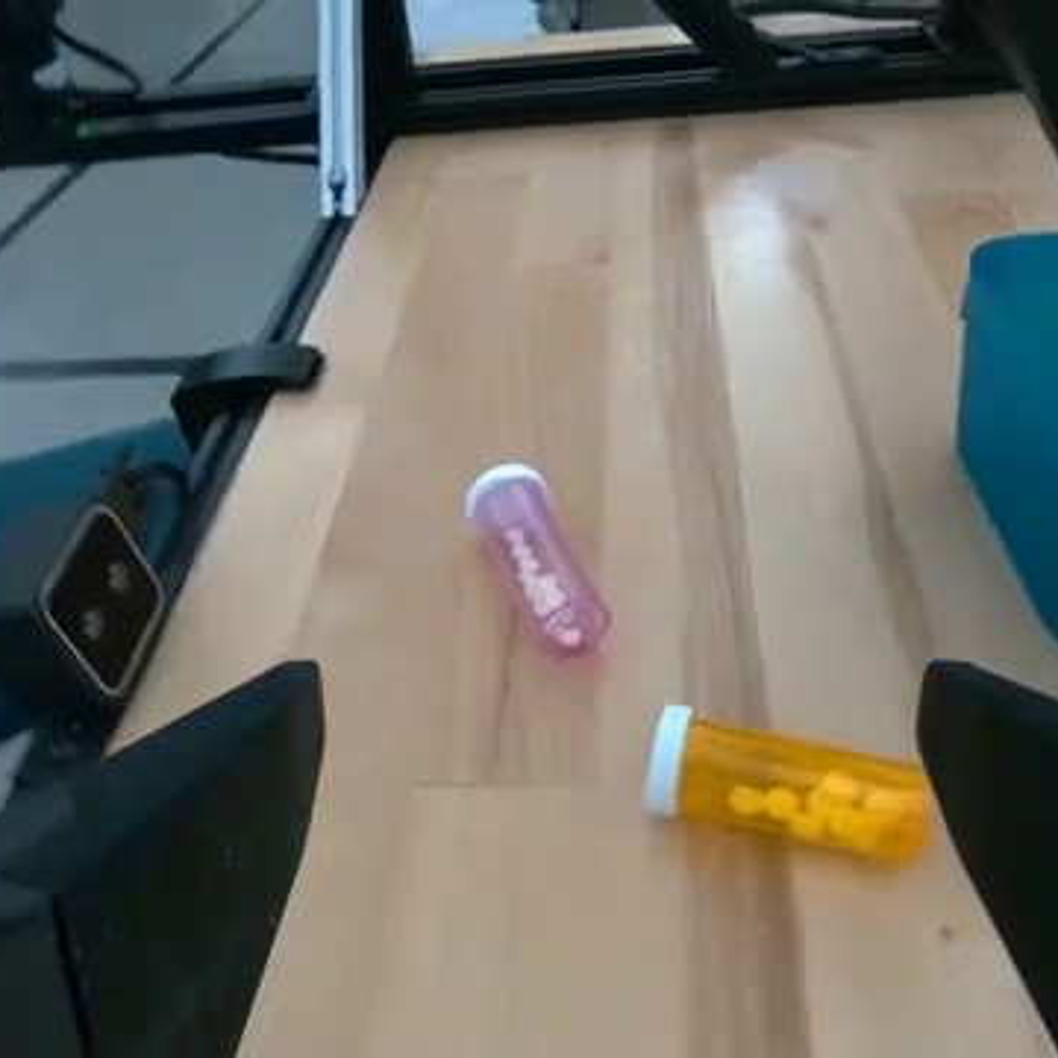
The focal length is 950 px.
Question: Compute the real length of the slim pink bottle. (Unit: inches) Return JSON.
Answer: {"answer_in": 2.6}

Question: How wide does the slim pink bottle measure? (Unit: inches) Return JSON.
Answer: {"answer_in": 0.9}

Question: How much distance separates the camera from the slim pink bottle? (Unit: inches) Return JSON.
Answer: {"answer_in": 11.6}

